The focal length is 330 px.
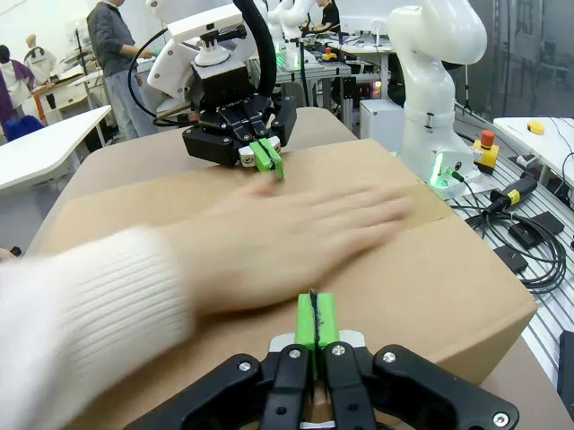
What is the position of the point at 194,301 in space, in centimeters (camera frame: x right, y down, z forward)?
(-4.8, 4.3, 16.2)

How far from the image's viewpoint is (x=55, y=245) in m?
0.24

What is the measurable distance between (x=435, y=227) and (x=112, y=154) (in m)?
0.70

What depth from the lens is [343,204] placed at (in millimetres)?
241

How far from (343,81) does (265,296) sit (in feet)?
6.95

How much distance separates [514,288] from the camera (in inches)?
6.41

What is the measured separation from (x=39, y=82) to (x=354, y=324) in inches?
185.51

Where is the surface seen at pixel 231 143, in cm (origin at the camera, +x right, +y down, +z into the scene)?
(-5.0, -7.0, 29.6)

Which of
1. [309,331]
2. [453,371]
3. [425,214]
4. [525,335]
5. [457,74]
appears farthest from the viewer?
[457,74]

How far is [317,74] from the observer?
1.90m

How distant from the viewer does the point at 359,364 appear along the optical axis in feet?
0.33

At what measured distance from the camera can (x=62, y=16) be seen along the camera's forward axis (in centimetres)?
290.4

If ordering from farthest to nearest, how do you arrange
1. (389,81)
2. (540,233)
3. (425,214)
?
(389,81), (540,233), (425,214)

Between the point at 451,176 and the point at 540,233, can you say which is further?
the point at 451,176

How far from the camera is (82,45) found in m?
3.33

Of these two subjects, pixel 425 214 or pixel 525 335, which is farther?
pixel 525 335

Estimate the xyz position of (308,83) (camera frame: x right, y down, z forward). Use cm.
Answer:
(15.2, -87.2, 197.4)

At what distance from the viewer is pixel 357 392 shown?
0.08m

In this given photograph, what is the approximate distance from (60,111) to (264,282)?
4.00 m

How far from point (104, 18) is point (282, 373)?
241.1cm

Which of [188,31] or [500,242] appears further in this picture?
[500,242]

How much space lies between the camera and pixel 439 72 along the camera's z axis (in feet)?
1.84

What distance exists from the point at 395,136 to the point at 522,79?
6.008 ft
